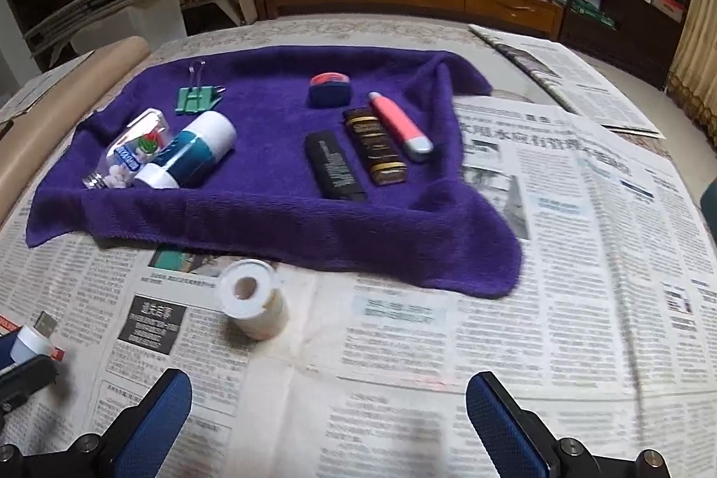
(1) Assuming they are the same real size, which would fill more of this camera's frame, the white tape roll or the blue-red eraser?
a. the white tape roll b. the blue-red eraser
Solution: a
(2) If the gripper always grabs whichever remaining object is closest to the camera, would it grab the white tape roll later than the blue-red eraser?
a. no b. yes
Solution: a
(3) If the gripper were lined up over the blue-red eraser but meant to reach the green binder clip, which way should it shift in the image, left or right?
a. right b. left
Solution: b
